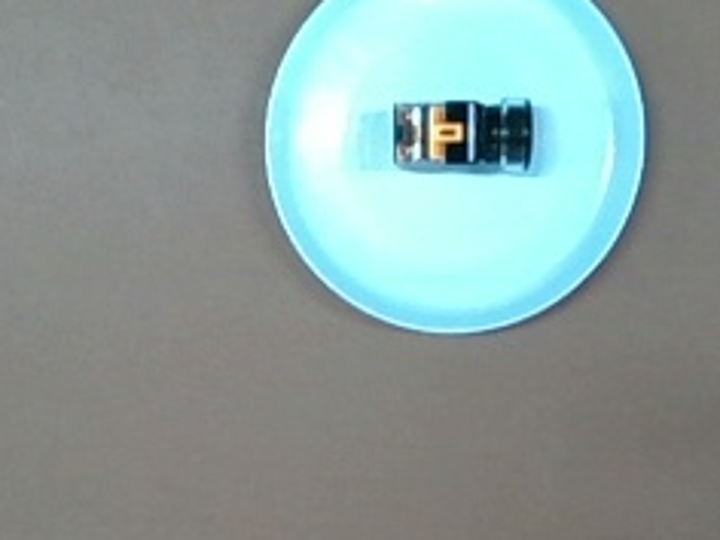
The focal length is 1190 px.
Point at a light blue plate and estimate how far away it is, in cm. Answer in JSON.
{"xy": [459, 248], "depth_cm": 59.7}
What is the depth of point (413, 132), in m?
0.56
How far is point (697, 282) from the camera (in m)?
0.60
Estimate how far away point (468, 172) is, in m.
0.59
